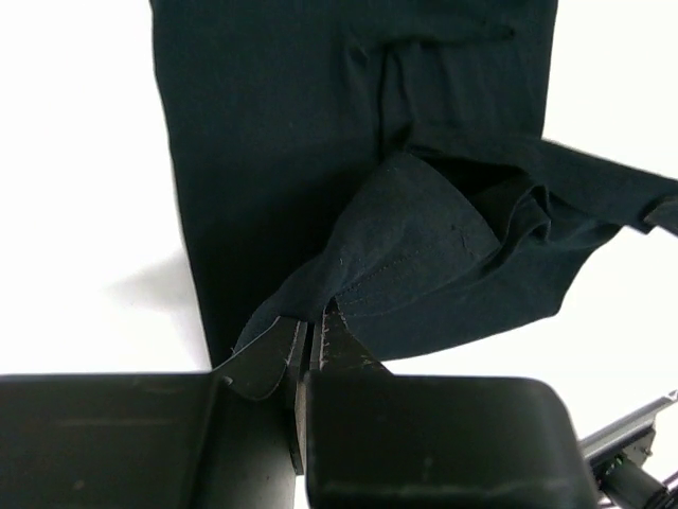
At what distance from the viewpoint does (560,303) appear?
37.4 cm

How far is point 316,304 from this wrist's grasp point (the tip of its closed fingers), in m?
0.020

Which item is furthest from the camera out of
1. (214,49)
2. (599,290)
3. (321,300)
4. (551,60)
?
(599,290)

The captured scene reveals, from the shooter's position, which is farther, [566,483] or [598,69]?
[598,69]

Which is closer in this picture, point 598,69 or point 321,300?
point 321,300

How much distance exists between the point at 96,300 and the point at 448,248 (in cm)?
19.3

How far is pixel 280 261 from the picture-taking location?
25.5 cm

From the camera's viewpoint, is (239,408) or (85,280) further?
(85,280)

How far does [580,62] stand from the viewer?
30.8cm

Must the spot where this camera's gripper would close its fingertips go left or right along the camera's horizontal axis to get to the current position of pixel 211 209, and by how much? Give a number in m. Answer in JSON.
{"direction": "left", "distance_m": 0.060}

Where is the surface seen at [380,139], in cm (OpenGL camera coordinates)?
(3.1, 7.5, -26.2)

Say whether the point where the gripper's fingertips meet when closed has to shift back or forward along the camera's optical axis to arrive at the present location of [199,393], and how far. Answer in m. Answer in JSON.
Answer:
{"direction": "back", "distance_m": 0.115}

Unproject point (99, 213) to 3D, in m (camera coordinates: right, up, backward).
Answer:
(-0.115, 0.022, -0.204)

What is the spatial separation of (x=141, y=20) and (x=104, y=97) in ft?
0.124

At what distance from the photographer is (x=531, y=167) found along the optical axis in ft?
0.845

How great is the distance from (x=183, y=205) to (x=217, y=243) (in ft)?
0.093

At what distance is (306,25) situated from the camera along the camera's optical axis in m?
0.217

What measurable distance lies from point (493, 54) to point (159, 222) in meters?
0.239

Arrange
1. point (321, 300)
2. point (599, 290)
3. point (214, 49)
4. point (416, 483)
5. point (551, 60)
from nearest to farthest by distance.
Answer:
1. point (416, 483)
2. point (321, 300)
3. point (214, 49)
4. point (551, 60)
5. point (599, 290)

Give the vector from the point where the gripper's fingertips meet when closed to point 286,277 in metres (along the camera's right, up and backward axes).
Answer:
(-0.022, 0.005, -0.111)

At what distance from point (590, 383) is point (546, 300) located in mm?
209

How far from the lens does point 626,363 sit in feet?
1.682

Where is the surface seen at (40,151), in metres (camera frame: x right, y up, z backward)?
(-0.131, 0.048, -0.186)

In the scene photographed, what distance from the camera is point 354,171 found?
258mm

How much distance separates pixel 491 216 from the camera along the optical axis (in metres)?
0.251

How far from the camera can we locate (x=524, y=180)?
0.823ft

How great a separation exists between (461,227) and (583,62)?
188 mm
